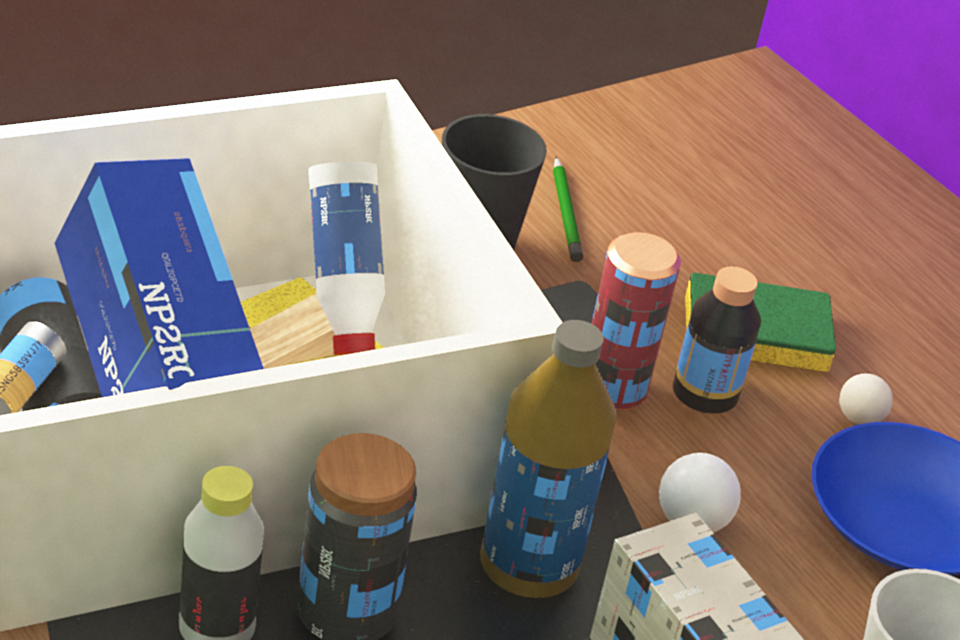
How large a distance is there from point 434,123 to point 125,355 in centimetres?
181.6

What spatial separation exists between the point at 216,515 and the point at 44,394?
20.5 centimetres

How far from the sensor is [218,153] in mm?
1401

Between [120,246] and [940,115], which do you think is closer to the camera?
[120,246]

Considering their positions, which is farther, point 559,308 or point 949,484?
point 559,308

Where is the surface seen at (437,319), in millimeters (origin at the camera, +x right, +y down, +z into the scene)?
(-31, 0, 1407)

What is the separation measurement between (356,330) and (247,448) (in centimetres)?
18.5

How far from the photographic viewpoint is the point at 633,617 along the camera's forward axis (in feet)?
3.97

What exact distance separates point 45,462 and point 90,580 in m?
0.11

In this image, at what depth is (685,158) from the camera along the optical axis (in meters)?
1.73

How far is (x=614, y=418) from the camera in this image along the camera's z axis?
1221 millimetres

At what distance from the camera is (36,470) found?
3.703 feet

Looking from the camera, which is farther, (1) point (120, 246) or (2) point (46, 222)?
(2) point (46, 222)

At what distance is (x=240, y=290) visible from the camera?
58.64 inches

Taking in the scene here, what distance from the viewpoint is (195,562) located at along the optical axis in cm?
116.8

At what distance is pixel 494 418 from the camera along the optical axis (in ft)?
4.15

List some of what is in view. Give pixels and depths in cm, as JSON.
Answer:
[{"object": "ball", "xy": [866, 399], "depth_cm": 144.7}, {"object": "bottle", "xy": [221, 560], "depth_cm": 116.0}]

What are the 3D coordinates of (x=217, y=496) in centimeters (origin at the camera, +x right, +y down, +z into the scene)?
(-15.6, 10.5, 114.3)
